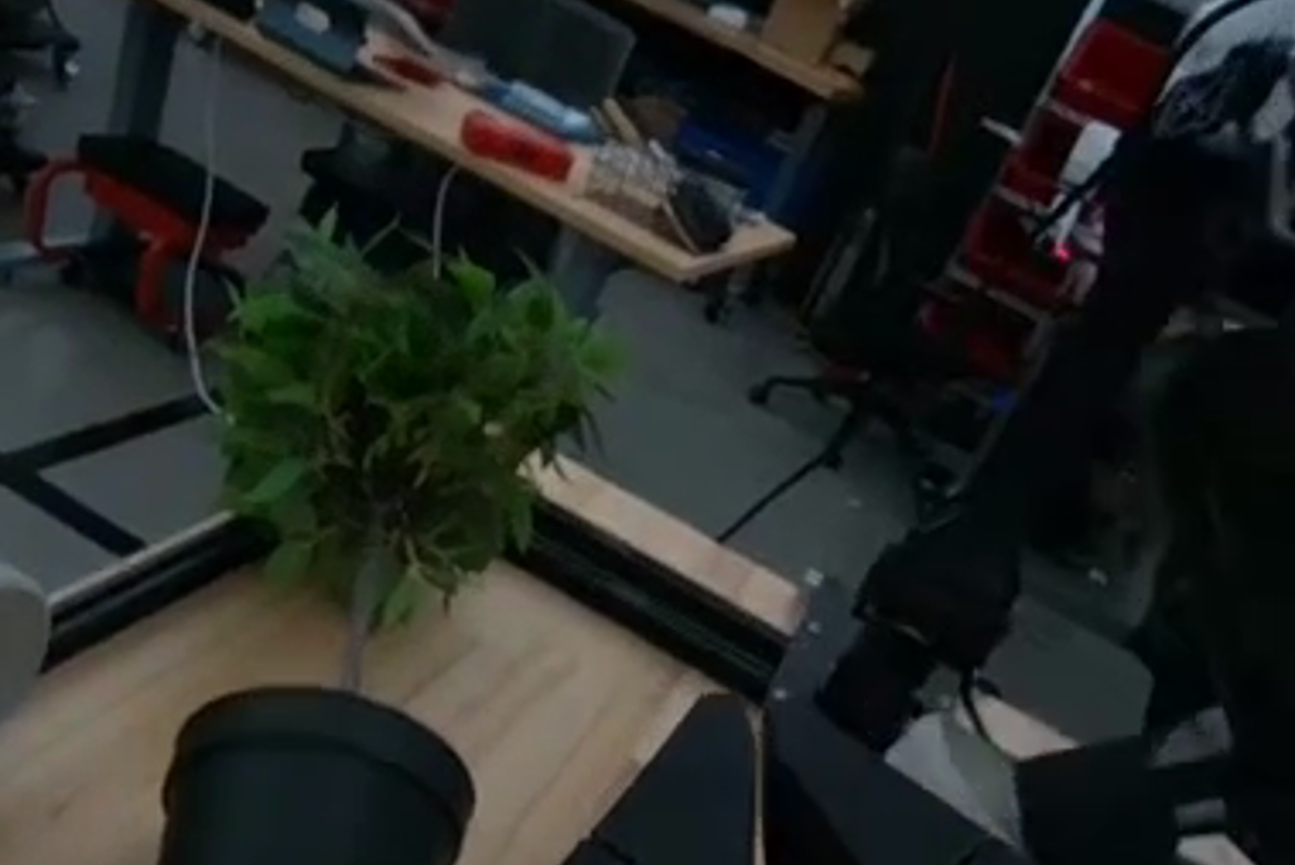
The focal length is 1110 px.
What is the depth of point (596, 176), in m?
2.114
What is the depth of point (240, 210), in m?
2.616
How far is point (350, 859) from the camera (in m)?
0.383
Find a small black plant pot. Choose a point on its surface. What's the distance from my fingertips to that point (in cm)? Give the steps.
Where the fingertips would meet: at (759, 760), depth ≈ 11.0 cm
Small black plant pot: at (319, 791), depth ≈ 38.8 cm
Forward = object depth − fingertip depth = 38.8 − 11.0 = 27.8 cm
Right of the fingertips ≈ -12.9 cm
Down from the fingertips ≈ 6.0 cm
Total distance = √(forward² + right² + down²) = √(27.8² + (-12.9)² + 6.0²) = 31.2 cm
